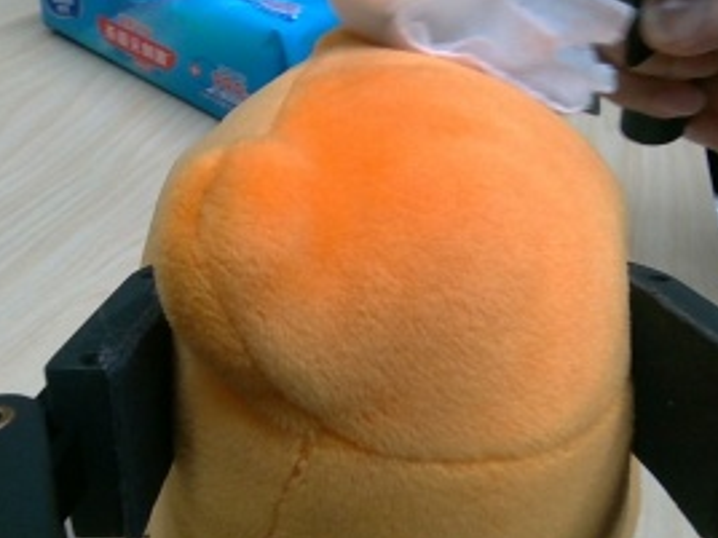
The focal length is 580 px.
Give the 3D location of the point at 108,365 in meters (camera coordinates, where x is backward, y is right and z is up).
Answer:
(-0.066, -0.029, -0.011)

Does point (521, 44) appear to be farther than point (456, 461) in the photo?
Yes

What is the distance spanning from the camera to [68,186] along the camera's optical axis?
0.854 ft

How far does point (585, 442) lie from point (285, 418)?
36 mm

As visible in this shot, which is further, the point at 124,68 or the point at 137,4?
the point at 124,68

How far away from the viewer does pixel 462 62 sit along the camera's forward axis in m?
0.112

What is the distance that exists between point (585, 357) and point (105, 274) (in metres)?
0.202

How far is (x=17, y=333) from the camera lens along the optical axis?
0.201m

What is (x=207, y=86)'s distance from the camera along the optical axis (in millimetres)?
303

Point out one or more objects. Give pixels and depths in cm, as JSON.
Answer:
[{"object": "toy", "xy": [405, 322], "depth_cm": 6.4}]

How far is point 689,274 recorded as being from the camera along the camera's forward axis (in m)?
0.293

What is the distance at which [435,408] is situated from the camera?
65mm

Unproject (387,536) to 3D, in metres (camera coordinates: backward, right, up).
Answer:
(-0.067, 0.003, -0.031)

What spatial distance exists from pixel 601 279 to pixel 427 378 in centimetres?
2.7

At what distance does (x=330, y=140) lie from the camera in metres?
0.072

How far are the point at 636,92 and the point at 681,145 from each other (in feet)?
0.731

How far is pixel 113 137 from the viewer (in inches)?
11.46
